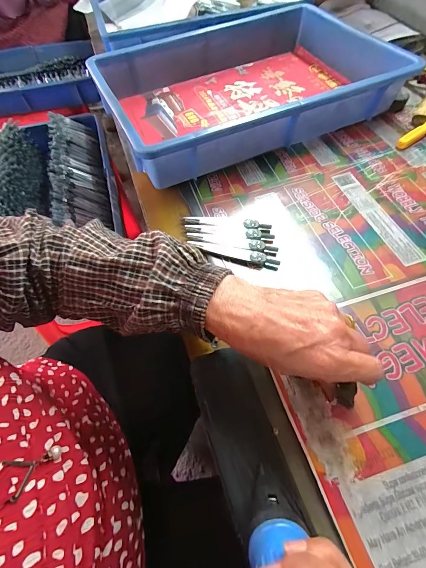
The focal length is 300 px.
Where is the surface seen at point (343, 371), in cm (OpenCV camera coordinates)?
(8.6, 5.7, 21.7)

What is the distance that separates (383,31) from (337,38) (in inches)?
4.47

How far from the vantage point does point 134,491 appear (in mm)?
343

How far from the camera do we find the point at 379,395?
28.7cm

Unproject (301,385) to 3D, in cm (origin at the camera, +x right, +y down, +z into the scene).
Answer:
(7.8, 8.9, 28.7)

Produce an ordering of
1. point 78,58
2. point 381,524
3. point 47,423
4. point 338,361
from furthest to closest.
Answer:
point 78,58 > point 47,423 > point 381,524 > point 338,361

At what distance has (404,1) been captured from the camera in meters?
0.59

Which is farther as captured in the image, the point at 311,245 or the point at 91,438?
the point at 311,245

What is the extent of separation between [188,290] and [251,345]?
0.206ft

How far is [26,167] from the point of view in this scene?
59.5 cm

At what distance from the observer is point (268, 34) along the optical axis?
21.38 inches

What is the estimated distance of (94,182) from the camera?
1.917ft

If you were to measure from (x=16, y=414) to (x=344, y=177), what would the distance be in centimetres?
46.3

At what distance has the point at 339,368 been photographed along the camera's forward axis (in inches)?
8.49

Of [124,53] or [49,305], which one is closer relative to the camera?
[49,305]

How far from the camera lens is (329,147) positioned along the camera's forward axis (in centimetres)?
45.3

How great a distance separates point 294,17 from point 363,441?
2.224 feet

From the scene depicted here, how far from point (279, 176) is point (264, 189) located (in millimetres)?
35

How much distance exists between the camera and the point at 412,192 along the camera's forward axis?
40.9 centimetres

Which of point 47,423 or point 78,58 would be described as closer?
point 47,423

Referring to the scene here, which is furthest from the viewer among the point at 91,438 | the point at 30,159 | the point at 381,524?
the point at 30,159

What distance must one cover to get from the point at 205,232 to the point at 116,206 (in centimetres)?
23.6

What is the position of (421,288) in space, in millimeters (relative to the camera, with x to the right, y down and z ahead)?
(218, 2, 338)
